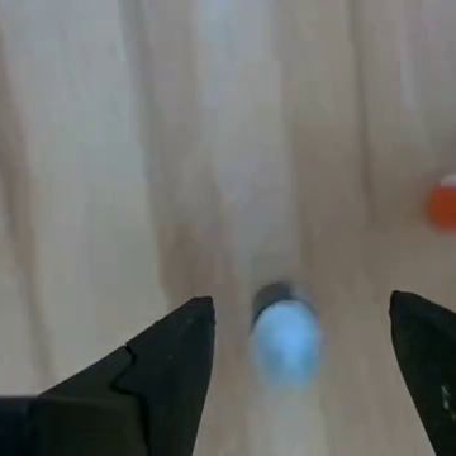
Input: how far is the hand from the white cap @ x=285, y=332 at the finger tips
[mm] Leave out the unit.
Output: 14
